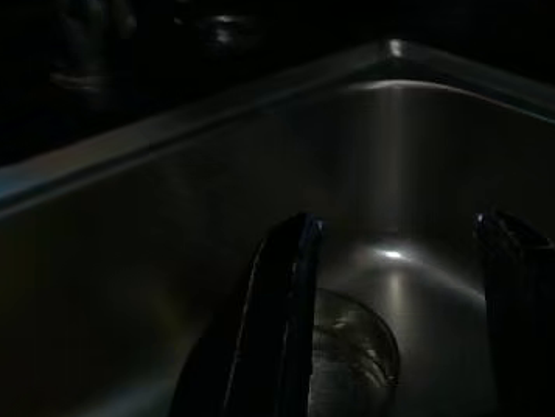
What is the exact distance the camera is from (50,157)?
410mm

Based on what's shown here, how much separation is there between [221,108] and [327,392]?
217 mm

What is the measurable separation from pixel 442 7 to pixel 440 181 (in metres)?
0.178

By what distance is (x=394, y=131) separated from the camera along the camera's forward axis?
20.39 inches

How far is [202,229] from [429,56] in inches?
9.36

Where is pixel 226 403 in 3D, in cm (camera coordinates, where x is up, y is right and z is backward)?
(-2.1, -0.5, -7.1)

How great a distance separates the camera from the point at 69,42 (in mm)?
429

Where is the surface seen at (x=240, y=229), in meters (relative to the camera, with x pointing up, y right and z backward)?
(-0.015, -0.027, -0.486)

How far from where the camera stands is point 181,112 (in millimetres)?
452

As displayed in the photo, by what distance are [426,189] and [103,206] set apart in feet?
0.862

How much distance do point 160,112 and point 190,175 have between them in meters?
0.049

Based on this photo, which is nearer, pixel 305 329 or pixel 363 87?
pixel 305 329

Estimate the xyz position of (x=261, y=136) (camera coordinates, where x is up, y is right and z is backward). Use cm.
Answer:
(5.4, -1.1, -47.2)

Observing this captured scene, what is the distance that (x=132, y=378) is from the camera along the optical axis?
1.543ft

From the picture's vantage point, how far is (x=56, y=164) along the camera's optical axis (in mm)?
408

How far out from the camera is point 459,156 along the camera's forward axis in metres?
0.502

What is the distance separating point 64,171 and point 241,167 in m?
0.123

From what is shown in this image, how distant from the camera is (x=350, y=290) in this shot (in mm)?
549

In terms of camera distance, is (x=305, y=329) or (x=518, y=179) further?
(x=518, y=179)

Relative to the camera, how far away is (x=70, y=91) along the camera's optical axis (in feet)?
1.479
